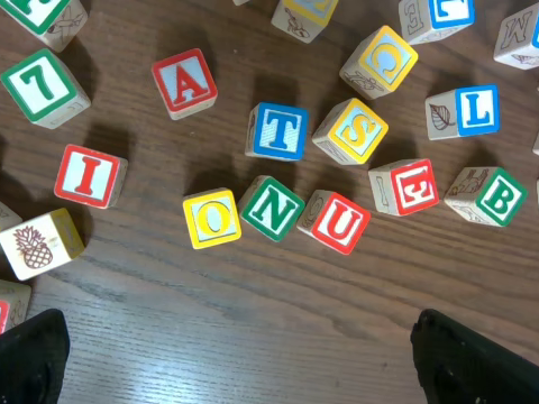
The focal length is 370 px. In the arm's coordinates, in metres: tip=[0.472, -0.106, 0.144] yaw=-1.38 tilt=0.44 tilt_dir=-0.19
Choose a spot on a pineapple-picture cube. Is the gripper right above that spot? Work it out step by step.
Pineapple-picture cube: pixel (40, 242)
Where the gripper would land: (200, 249)
Error right in the image ~ -0.088 m
Error up in the image ~ 0.005 m
Image right, in the arm's axes = (cos(yaw), sin(yaw)) = (cos(-1.38), sin(-1.38)) = (0.190, -0.982)
Image up, in the arm's axes = (-sin(yaw), cos(yaw)) = (0.982, 0.190)
Move = error right * image right + error up * image up = -0.088 * (0.190, -0.982) + 0.005 * (0.982, 0.190) = (-0.012, 0.087) m
Target = tip + move = (0.472, -0.106) + (-0.012, 0.087) = (0.460, -0.019) m
Distance to move = sqrt((-0.012)**2 + 0.087**2) = 0.088 m
Lined up (within 0.02 m)? 0.088 >= 0.02, so no
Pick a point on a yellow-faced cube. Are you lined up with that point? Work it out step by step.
Yellow-faced cube: pixel (210, 207)
Where the gripper would land: (200, 249)
Error right in the image ~ 0.006 m
Error up in the image ~ 0.024 m
Image right, in the arm's axes = (cos(yaw), sin(yaw)) = (cos(-1.38), sin(-1.38)) = (0.190, -0.982)
Image up, in the arm's axes = (-sin(yaw), cos(yaw)) = (0.982, 0.190)
Move = error right * image right + error up * image up = 0.006 * (0.190, -0.982) + 0.024 * (0.982, 0.190) = (0.025, -0.001) m
Target = tip + move = (0.472, -0.106) + (0.025, -0.001) = (0.497, -0.107) m
Distance to move = sqrt(0.025**2 + (-0.001)**2) = 0.025 m
Lined up (within 0.02 m)? 0.025 >= 0.02, so no
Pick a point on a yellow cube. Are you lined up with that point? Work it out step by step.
Yellow cube: pixel (348, 136)
Where the gripper would land: (200, 249)
Error right in the image ~ 0.088 m
Error up in the image ~ 0.067 m
Image right, in the arm's axes = (cos(yaw), sin(yaw)) = (cos(-1.38), sin(-1.38)) = (0.190, -0.982)
Image up, in the arm's axes = (-sin(yaw), cos(yaw)) = (0.982, 0.190)
Move = error right * image right + error up * image up = 0.088 * (0.190, -0.982) + 0.067 * (0.982, 0.190) = (0.083, -0.074) m
Target = tip + move = (0.472, -0.106) + (0.083, -0.074) = (0.555, -0.180) m
Distance to move = sqrt(0.083**2 + (-0.074)**2) = 0.111 m
Lined up (within 0.02 m)? 0.111 >= 0.02, so no
